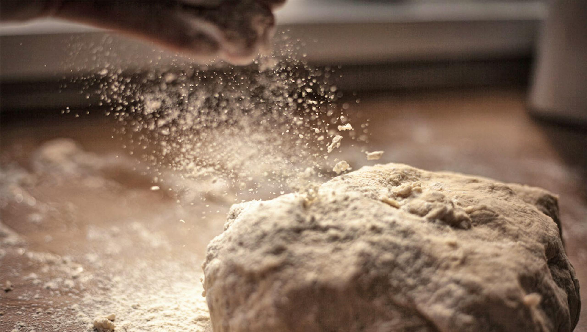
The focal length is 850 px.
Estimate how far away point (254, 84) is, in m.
0.544
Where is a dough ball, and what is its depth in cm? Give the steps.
Position in the image: (394, 258)
Endpoints: (203, 267), (564, 252)
Span in the image = √((564 − 203)² + (267 − 252)²) = 361 px
True span ≈ 19.0 cm
Distance = focal length × true span / span in the image = 850 × 19.0 / 361 = 44.7 cm
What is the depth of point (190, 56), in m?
0.558
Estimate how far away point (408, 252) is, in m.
0.445
